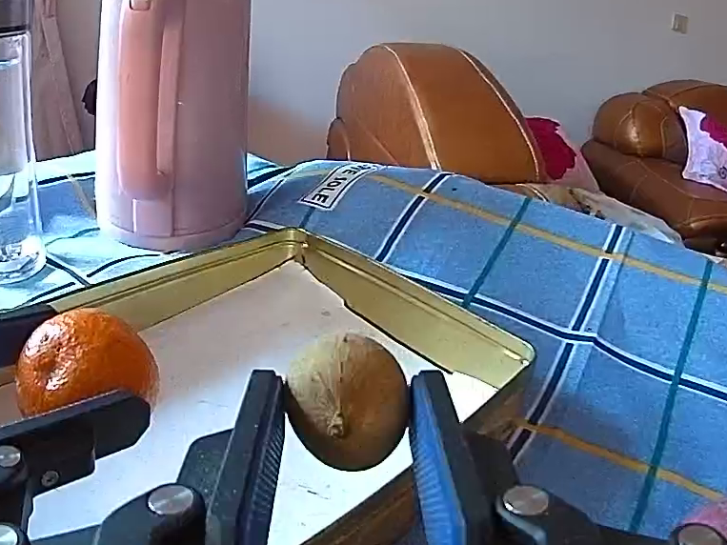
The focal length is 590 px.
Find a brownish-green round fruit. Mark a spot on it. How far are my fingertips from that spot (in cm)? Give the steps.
Where the fingertips would meet: at (346, 398), depth ≈ 12.9 cm
Brownish-green round fruit: at (347, 408), depth ≈ 10.8 cm
Ahead = object depth − fingertip depth = 10.8 − 12.9 = -2.1 cm
Right of the fingertips ≈ 0.0 cm
Down from the fingertips ≈ -0.4 cm
Distance = √(ahead² + right² + down²) = √((-2.1)² + 0.0² + (-0.4)²) = 2.1 cm
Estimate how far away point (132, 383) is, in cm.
15.9
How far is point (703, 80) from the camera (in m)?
2.478
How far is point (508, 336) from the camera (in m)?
0.300
